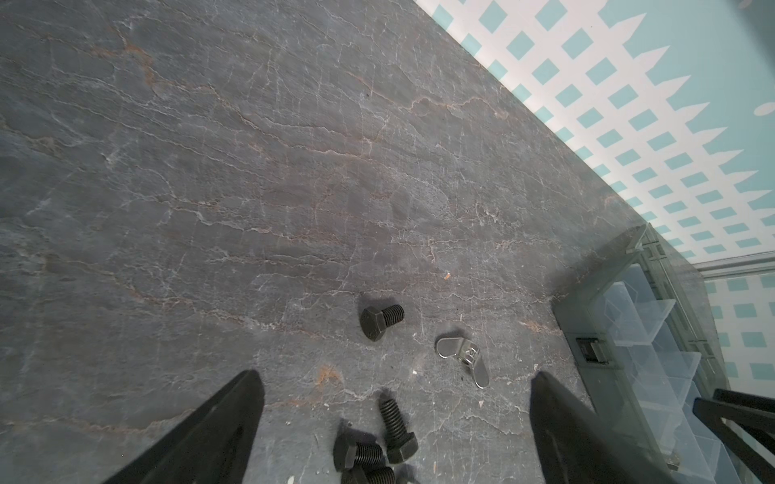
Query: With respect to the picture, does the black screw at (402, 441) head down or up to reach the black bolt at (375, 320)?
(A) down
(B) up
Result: B
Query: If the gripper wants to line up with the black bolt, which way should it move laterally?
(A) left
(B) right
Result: A
